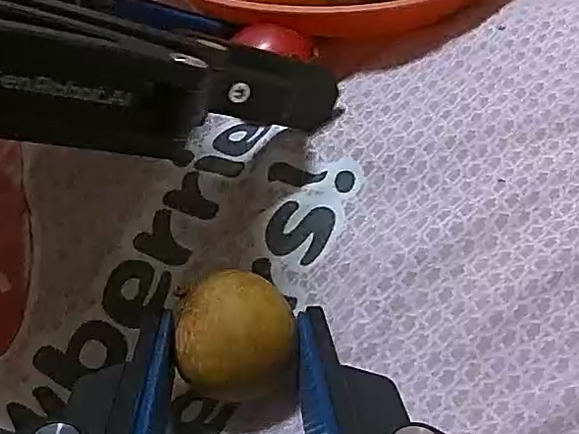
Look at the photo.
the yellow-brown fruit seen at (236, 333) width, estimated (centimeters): 2.3
